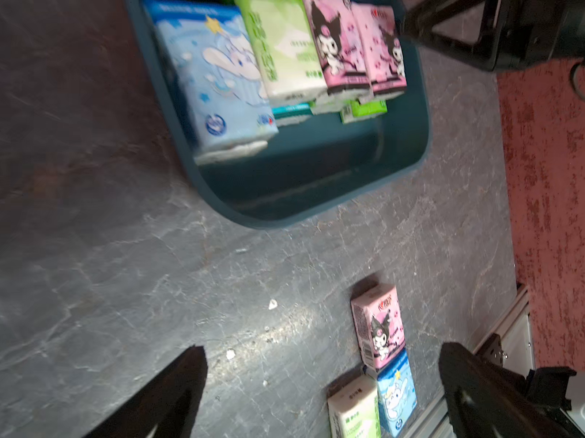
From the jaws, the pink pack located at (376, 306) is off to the right as seen in the photo.
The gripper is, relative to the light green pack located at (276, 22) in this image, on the right.
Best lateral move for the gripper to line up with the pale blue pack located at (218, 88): left.
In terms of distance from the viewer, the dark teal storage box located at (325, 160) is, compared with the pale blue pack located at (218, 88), farther.
